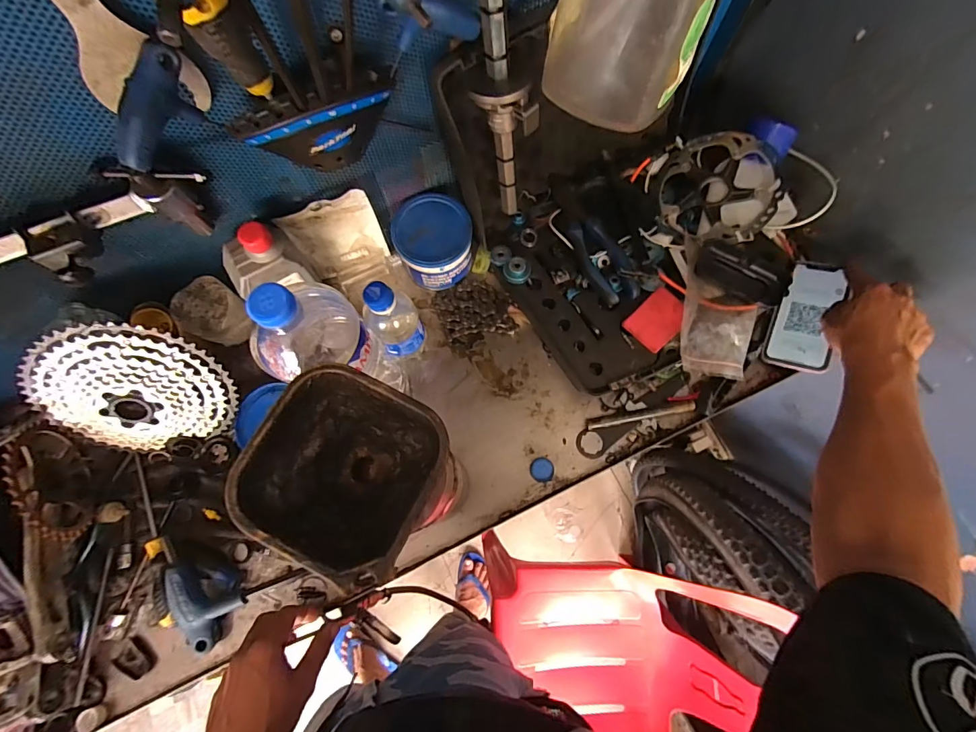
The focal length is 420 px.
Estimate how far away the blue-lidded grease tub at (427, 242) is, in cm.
58.7
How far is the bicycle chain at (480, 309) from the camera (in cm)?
61.1
